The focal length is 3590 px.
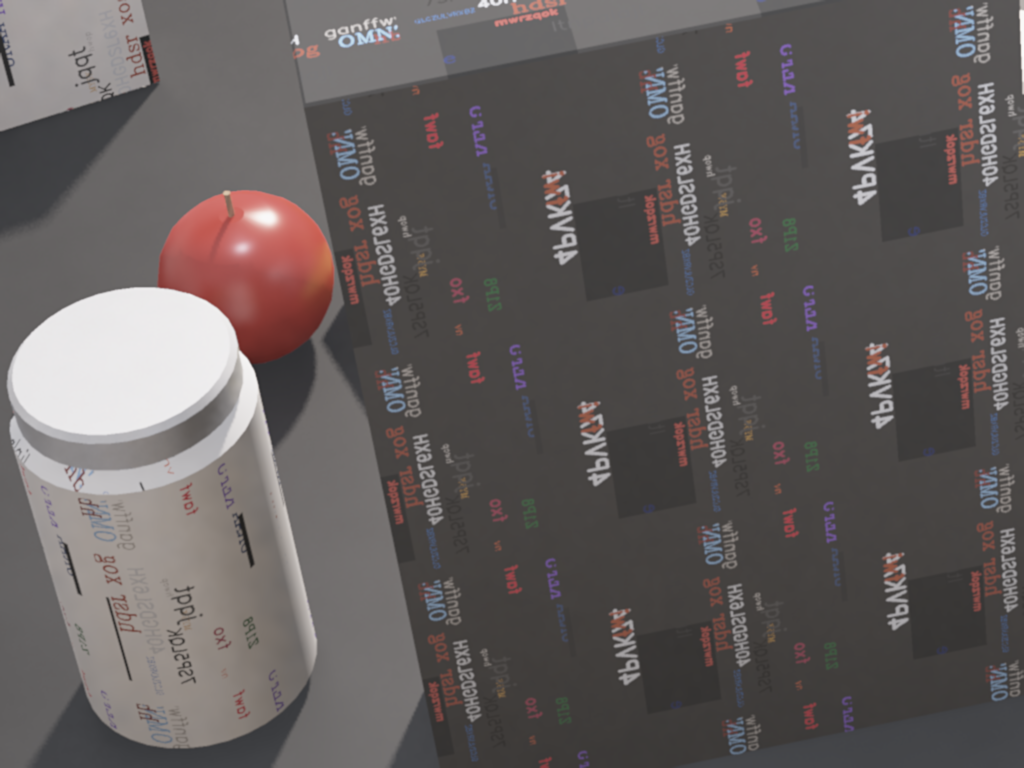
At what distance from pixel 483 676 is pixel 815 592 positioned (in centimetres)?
10.4

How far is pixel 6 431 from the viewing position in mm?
1296

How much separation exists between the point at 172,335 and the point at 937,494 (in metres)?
0.239

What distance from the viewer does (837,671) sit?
111.6 cm

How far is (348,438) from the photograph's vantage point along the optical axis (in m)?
1.270

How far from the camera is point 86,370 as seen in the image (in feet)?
3.601

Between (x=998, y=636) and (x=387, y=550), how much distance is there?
22.2 centimetres

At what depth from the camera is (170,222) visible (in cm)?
137.5

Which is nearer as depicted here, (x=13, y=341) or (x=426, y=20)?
(x=426, y=20)

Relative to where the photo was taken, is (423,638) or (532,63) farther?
(423,638)

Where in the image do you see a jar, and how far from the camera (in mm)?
(161,516), 1092 mm

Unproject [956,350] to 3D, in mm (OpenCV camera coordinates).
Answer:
(129, -10, 1038)

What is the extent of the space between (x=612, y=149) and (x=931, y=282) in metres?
0.110

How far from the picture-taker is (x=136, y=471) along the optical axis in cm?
108.4

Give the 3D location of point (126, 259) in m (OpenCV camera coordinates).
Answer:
(-0.146, -0.047, 1.362)

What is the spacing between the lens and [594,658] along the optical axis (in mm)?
1096

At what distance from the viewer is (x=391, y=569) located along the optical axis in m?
1.217
